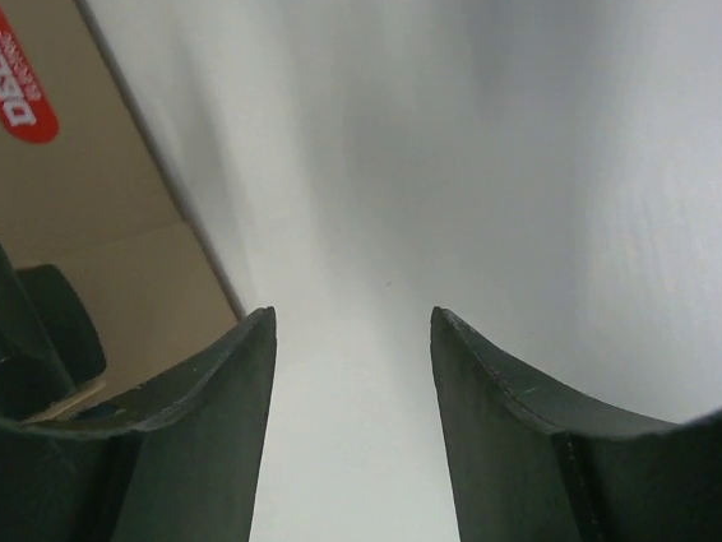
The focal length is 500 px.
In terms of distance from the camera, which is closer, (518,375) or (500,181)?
(518,375)

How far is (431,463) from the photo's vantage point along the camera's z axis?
251 millimetres

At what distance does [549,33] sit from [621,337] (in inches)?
4.28

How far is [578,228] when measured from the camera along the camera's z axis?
0.176 meters

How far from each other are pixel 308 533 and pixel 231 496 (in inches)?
10.51

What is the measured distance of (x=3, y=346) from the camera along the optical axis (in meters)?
0.131

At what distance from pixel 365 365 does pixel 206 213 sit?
0.123m

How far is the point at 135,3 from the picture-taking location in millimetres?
257

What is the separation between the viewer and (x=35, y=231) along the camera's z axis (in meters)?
0.215

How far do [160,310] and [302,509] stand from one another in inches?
6.52

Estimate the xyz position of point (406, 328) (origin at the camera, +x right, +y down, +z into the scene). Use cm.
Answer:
(2.1, 2.6, 23.1)

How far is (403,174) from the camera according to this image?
0.677 ft

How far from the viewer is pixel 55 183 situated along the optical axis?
0.753 feet

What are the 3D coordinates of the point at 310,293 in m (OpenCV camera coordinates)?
(-0.026, 0.012, 0.257)

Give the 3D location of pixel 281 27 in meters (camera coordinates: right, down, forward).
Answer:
(-0.035, -0.107, 0.215)

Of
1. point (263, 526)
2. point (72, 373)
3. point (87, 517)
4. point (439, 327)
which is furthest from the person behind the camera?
point (263, 526)

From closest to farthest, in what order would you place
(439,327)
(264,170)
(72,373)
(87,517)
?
(87,517) < (439,327) < (72,373) < (264,170)

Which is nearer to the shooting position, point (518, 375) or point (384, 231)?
point (518, 375)

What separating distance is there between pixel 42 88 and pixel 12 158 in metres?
0.045

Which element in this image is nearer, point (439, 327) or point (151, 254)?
point (439, 327)

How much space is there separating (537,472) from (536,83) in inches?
5.69

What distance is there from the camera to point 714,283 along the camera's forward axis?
0.160 m

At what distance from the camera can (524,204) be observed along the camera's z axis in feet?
0.603
